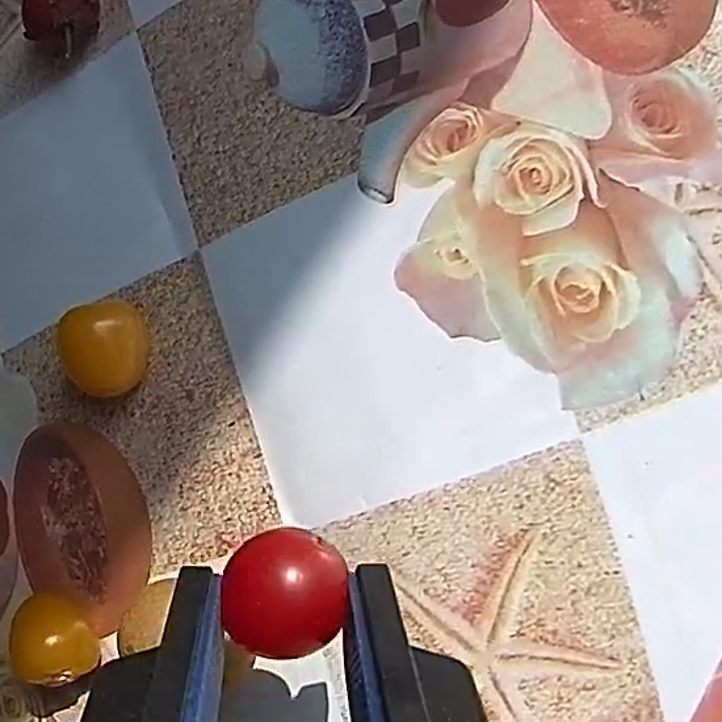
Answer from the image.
In image terms, the vertical direction the yellow tomato at [104, 343] must move to reach the red cherry tomato at [286, 586] is down.
If the robot picked up the yellow tomato at [104, 343], it would carry it to the red cherry tomato at [286, 586] by moving it to the right in the frame.
the depth move for the yellow tomato at [104, 343] to reach the red cherry tomato at [286, 586], relative to the camera, is closer
